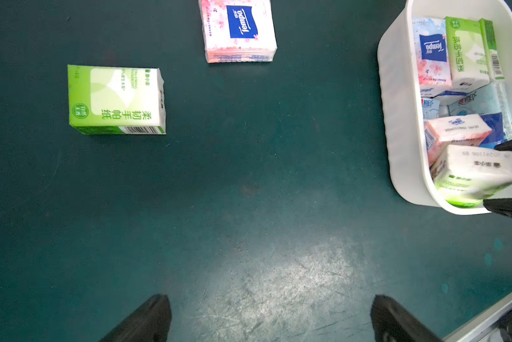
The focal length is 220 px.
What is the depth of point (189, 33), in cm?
23.1
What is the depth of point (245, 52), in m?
0.23
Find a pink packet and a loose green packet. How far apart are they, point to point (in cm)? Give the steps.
Pink packet: at (238, 32), depth ≈ 21.5 cm
Loose green packet: at (115, 100), depth ≈ 18.7 cm
Gap in the image plane ≈ 12.7 cm
Depth gap = 21.5 − 18.7 = 2.8 cm
Distance = √(gap in the image plane² + depth gap²) = √(12.7² + 2.8²) = 13.0 cm
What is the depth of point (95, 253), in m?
0.20
